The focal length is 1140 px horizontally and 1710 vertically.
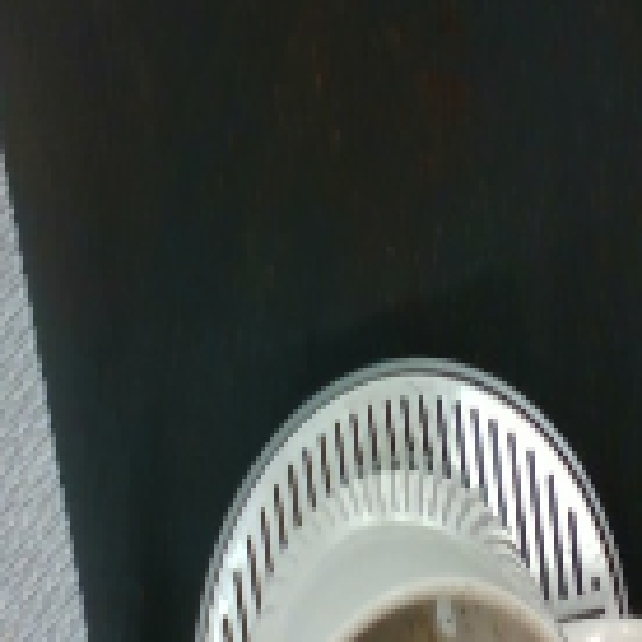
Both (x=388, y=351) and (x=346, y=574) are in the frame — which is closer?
(x=346, y=574)

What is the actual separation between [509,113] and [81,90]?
14.7 centimetres

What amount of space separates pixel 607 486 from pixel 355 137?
0.122 meters

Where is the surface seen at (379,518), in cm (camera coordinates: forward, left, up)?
(35.3, -1.8, -4.1)

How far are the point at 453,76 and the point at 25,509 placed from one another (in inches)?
7.08

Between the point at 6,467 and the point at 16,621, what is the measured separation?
0.120 ft

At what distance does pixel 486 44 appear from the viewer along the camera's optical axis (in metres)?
0.397

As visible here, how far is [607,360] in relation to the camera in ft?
1.334

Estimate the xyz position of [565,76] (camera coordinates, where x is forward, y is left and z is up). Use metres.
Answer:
(0.399, -0.084, 0.056)

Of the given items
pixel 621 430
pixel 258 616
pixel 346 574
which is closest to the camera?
pixel 346 574

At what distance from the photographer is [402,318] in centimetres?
40.1

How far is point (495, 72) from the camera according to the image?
39.7 cm

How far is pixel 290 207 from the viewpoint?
1.300 feet

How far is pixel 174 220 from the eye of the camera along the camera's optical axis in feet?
1.292

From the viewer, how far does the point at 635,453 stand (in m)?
0.409

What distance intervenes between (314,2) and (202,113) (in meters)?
0.046

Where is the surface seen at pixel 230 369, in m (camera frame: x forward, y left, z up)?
(0.398, 0.032, -0.011)

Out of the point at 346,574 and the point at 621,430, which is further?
the point at 621,430

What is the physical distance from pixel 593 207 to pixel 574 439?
5.5cm

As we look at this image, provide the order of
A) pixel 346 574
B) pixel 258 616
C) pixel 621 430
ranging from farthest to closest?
pixel 621 430
pixel 258 616
pixel 346 574

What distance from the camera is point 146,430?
0.398 m

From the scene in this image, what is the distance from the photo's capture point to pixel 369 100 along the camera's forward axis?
1.297ft

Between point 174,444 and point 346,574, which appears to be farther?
point 174,444
